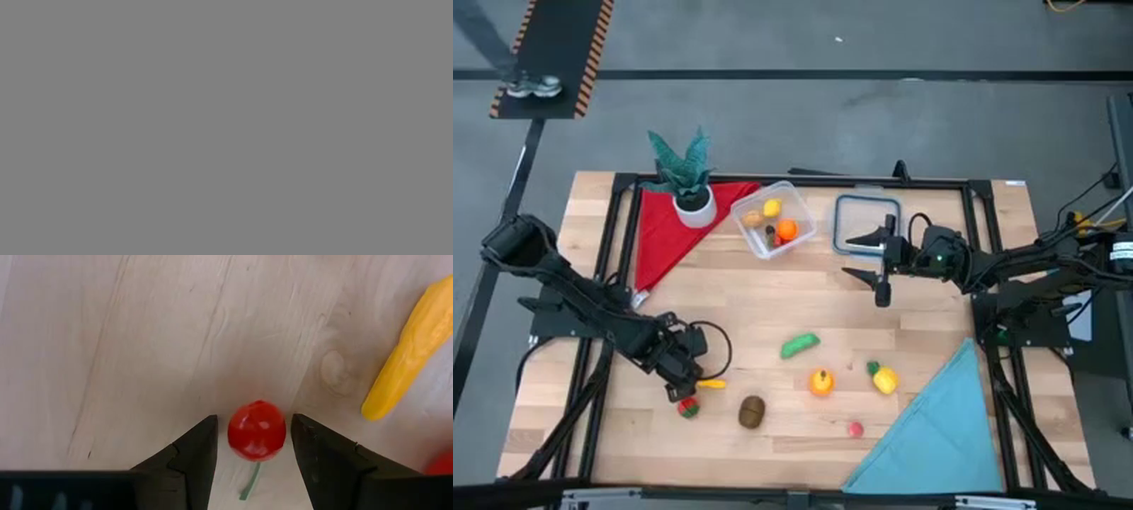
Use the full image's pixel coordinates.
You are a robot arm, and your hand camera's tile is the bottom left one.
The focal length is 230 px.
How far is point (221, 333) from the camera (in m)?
0.10
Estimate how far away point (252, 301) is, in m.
0.09
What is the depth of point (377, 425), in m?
0.10
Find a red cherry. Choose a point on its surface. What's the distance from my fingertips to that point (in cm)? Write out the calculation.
Where the fingertips would meet: pixel (249, 424), depth ~ 11.0 cm
Red cherry: pixel (257, 429), depth ~ 8.9 cm
Forward = object depth - fingertip depth = 8.9 - 11.0 = -2.1 cm
Right of the fingertips ~ 0.1 cm
Down from the fingertips ~ -0.1 cm
Distance = sqrt(forward**2 + right**2 + down**2) = sqrt((-2.1)**2 + 0.1**2 + (-0.1)**2) = 2.1 cm
